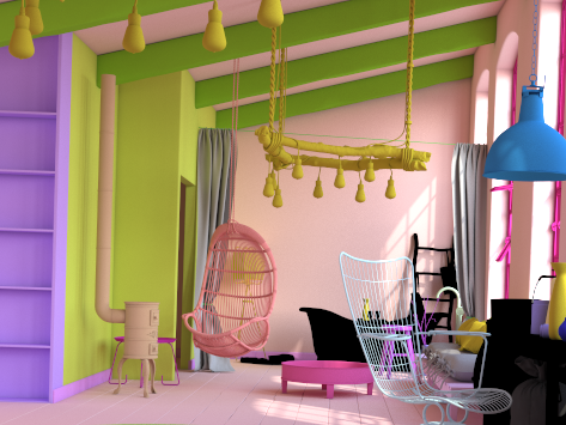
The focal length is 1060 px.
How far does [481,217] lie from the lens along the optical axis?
12168 millimetres

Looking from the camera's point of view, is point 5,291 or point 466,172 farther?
point 466,172

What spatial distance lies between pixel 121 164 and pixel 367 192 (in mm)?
4159

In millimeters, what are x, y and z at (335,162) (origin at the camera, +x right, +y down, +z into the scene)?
(514, -483, 10351)

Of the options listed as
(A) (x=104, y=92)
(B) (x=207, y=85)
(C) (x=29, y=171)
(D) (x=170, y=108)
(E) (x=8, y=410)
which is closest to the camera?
(E) (x=8, y=410)

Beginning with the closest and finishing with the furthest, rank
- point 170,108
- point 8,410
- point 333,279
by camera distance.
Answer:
point 8,410 < point 170,108 < point 333,279

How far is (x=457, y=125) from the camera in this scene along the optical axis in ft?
46.5

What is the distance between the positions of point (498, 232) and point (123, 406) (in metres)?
5.06

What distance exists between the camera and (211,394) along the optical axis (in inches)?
381

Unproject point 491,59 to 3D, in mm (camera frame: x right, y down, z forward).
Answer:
(2415, -1775, 12336)

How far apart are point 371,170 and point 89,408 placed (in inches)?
126

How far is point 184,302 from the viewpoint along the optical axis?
1229 cm

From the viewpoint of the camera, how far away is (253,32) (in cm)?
1009

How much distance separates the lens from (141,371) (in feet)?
33.2

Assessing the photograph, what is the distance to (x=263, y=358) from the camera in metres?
13.7

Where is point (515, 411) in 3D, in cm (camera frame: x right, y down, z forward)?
(142, 121, 633)

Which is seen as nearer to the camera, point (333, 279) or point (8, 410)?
point (8, 410)

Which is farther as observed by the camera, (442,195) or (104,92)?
(442,195)

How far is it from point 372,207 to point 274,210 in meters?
1.30

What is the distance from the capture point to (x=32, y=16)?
497cm

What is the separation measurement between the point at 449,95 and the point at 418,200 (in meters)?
1.46

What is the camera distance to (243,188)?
46.8 feet

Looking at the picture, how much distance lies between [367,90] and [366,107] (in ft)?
0.85
